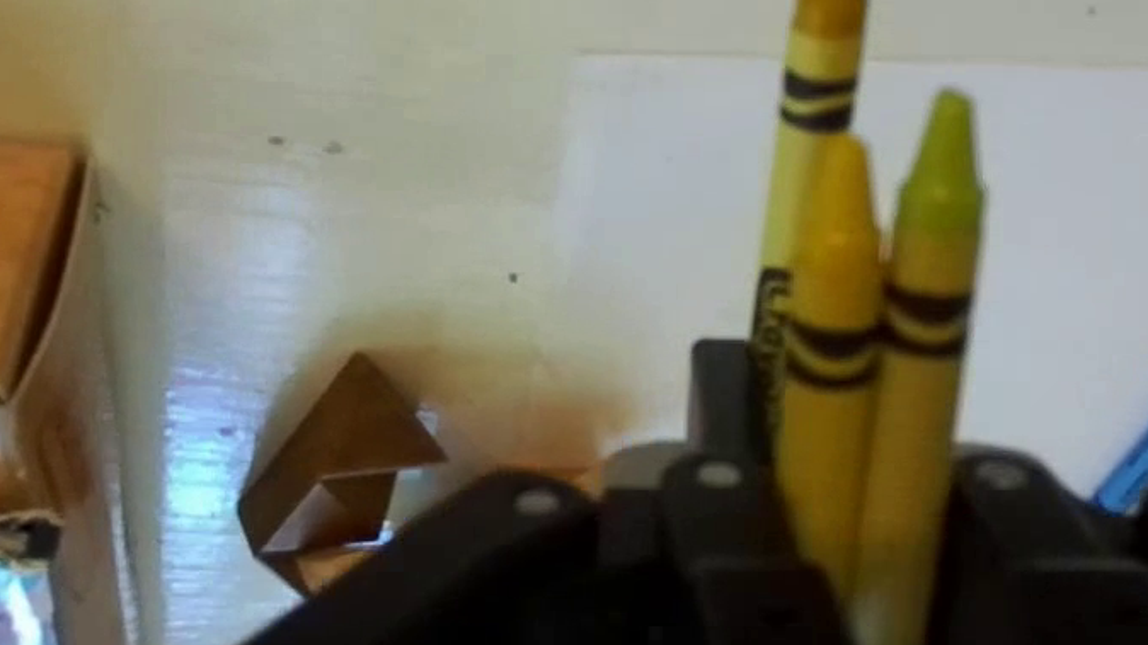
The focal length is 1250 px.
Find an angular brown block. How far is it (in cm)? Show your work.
Position in the image: (315, 496)
Opposite edges: (289, 438), (385, 517)
Span in pixels = sqrt((385 - 289)^2 + (517 - 438)^2) = 124 px
True span: about 2.6 cm
Depth = focal length * true span / span in pixels = 1250 * 2.6 / 124 = 26.2 cm
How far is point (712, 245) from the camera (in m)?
0.236
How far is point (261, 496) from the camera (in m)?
0.273
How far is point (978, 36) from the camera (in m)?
0.204
